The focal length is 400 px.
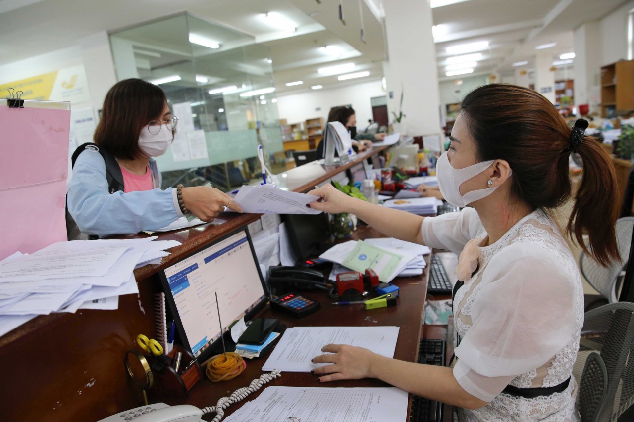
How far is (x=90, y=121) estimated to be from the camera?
535 cm

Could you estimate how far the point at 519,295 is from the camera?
2.67ft

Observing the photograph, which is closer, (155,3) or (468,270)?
(468,270)

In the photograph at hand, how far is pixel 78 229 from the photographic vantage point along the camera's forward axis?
134 cm

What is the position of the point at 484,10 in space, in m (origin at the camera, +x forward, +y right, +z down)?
(7.91, 3.30, -3.94)

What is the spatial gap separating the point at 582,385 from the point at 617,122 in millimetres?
7848

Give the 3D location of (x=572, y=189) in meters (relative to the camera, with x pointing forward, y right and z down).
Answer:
(1.01, 0.64, -0.05)

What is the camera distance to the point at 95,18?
480 centimetres

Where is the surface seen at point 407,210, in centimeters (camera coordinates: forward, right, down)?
(243, 55, -1)

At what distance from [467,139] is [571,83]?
69.6 ft

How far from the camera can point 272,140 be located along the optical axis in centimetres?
732

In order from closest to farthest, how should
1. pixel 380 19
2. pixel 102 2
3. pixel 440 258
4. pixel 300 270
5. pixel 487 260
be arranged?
1. pixel 487 260
2. pixel 300 270
3. pixel 440 258
4. pixel 102 2
5. pixel 380 19

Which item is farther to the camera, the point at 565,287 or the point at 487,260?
the point at 487,260

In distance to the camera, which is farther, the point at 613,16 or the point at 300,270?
the point at 613,16

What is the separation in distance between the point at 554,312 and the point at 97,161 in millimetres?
1526

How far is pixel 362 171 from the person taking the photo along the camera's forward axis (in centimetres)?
334

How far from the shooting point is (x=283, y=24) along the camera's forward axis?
22.6 feet

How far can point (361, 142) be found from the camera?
4.43 meters

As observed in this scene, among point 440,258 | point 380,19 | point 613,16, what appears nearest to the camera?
point 440,258

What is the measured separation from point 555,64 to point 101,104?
61.2ft

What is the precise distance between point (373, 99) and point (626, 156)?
14231 millimetres

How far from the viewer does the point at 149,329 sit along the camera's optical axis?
3.41 ft

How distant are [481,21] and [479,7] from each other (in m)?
1.45
